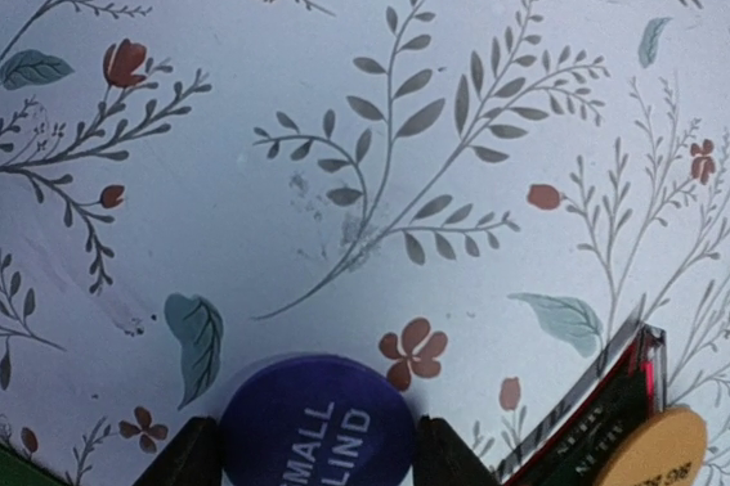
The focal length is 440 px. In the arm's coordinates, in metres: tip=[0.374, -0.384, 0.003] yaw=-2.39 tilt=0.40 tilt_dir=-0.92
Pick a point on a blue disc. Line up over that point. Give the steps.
Blue disc: pixel (319, 460)
Where the gripper would land: (317, 438)
Gap right in the image ≈ 0.001 m
Gap up in the image ≈ -0.004 m
Image right, in the arm's axes = (cos(yaw), sin(yaw)) = (cos(-2.39), sin(-2.39)) = (-0.731, -0.683)
Image up, in the arm's axes = (-sin(yaw), cos(yaw)) = (0.683, -0.731)
Move = gap right × image right + gap up × image up = 0.001 × (-0.731, -0.683) + (-0.004) × (0.683, -0.731) = (-0.003, 0.002) m
Target = tip + move = (0.374, -0.384) + (-0.003, 0.002) = (0.371, -0.382) m
Distance to move = √((-0.003)² + 0.002²) = 0.004 m
Lined up before the move (within 0.02 m)? 0.004 < 0.02, so yes
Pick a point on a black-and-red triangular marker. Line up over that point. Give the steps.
Black-and-red triangular marker: pixel (576, 435)
Where the gripper would land: (317, 438)
Gap right in the image ≈ 0.070 m
Gap up in the image ≈ -0.008 m
Image right, in the arm's axes = (cos(yaw), sin(yaw)) = (cos(-2.39), sin(-2.39)) = (-0.731, -0.683)
Image up, in the arm's axes = (-sin(yaw), cos(yaw)) = (0.683, -0.731)
Move = gap right × image right + gap up × image up = 0.070 × (-0.731, -0.683) + (-0.008) × (0.683, -0.731) = (-0.057, -0.042) m
Target = tip + move = (0.374, -0.384) + (-0.057, -0.042) = (0.317, -0.426) m
Distance to move = √((-0.057)² + (-0.042)²) = 0.071 m
Lined up before the move (within 0.02 m)? 0.071 ≥ 0.02, so no
